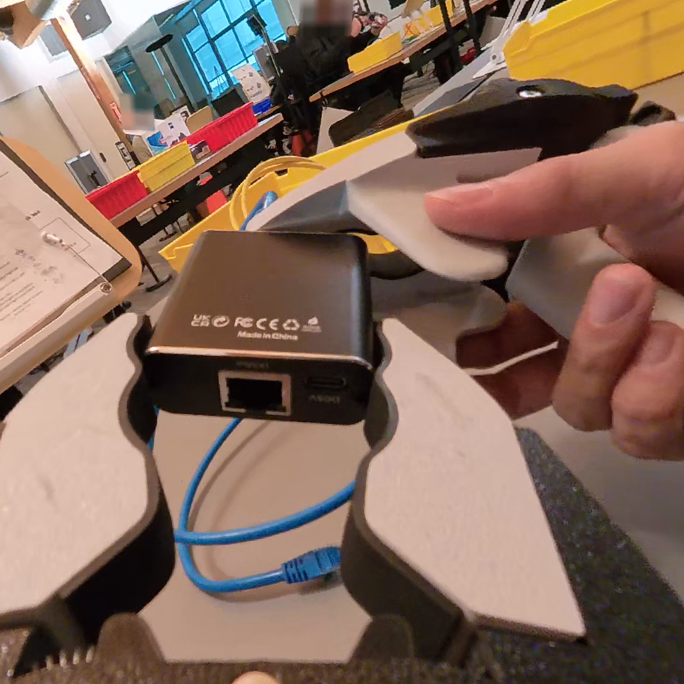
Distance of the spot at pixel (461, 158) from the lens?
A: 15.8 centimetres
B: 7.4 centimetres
A
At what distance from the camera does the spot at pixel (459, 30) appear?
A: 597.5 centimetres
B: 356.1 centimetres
B
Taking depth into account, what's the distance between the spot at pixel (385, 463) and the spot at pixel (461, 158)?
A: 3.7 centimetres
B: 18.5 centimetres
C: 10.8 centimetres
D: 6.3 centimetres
C
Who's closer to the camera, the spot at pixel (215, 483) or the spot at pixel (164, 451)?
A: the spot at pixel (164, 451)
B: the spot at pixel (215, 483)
B
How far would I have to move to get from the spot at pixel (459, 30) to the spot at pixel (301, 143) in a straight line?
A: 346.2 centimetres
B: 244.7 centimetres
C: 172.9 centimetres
C
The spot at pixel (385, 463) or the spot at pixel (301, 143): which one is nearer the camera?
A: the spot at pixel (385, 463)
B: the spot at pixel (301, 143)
A
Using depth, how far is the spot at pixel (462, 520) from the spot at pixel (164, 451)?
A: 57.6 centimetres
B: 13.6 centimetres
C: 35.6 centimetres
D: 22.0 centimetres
C
